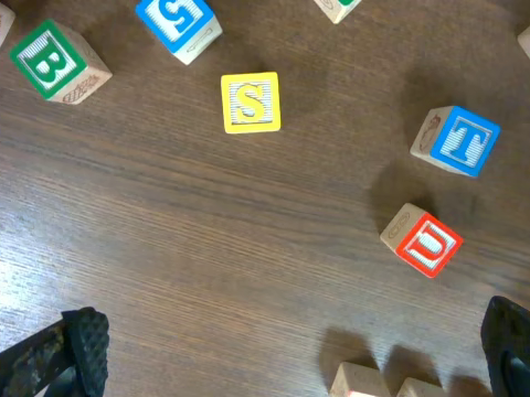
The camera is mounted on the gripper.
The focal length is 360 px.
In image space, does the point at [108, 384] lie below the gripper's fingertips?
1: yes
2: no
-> 1
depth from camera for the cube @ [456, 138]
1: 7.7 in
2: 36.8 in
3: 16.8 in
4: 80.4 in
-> 1
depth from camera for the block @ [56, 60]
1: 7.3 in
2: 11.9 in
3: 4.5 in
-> 1
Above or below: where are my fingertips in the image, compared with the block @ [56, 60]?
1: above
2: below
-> 2
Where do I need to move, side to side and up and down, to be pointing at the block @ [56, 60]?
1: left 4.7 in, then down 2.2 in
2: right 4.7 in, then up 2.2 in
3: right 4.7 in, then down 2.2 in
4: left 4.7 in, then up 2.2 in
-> 4
